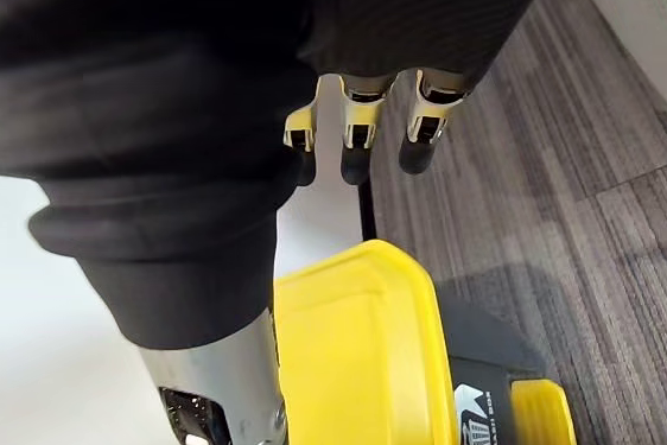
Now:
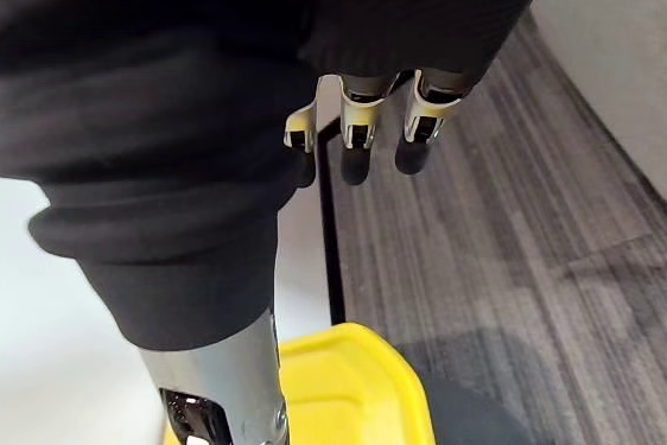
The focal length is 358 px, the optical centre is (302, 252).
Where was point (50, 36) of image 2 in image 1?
on the gripper
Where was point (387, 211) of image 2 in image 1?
hidden
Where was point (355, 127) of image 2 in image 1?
on the gripper
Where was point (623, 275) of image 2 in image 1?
[649, 203]
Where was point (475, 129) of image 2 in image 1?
[509, 68]
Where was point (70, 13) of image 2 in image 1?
on the gripper
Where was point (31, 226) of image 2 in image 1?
on the gripper
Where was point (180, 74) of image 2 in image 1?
on the gripper
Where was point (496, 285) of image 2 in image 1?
[524, 221]
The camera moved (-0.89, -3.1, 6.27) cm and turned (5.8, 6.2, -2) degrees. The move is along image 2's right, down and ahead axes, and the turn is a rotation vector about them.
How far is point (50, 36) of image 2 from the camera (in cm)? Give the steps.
Same point in image 1: it moves with the camera, so can't triangulate
Depth: about 3.7 cm
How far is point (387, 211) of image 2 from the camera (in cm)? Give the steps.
Same point in image 1: hidden, so can't triangulate
Depth: about 83.6 cm
